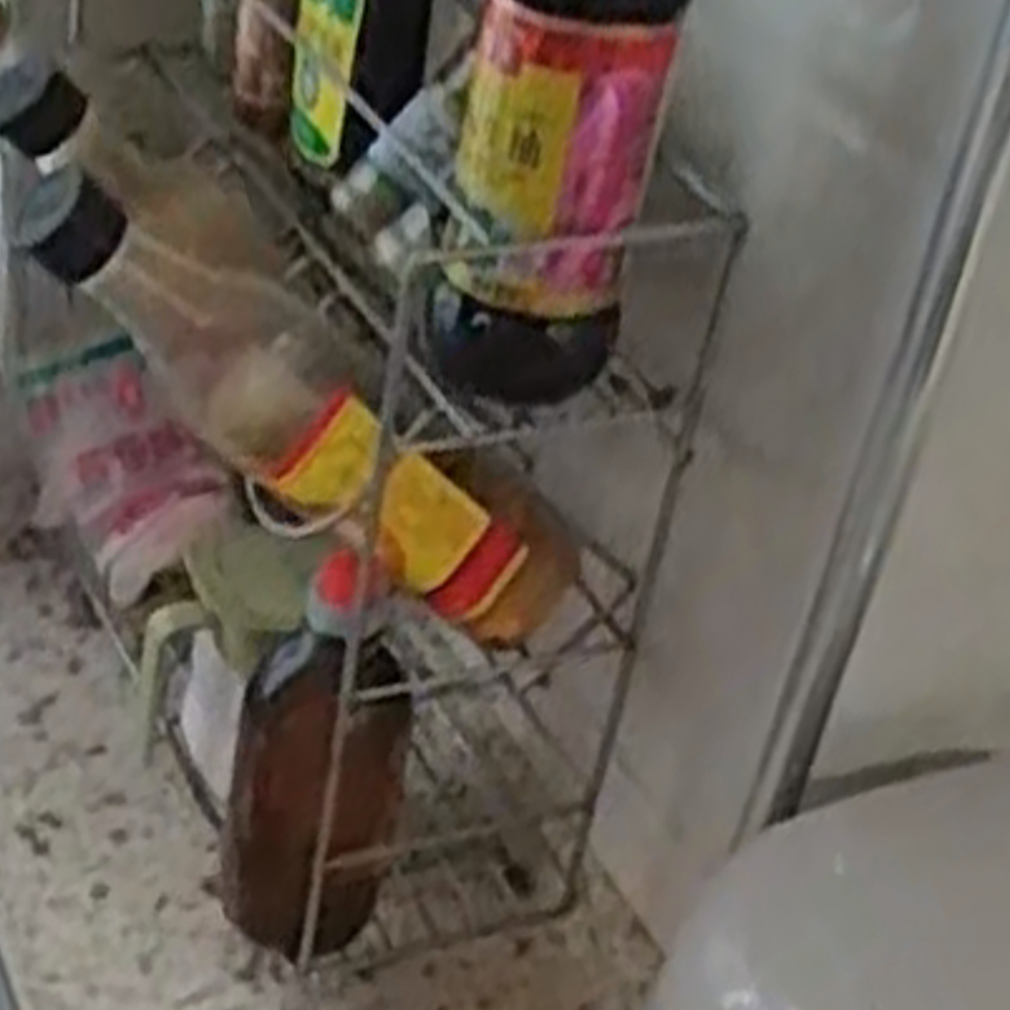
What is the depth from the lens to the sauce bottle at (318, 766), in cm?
74.7
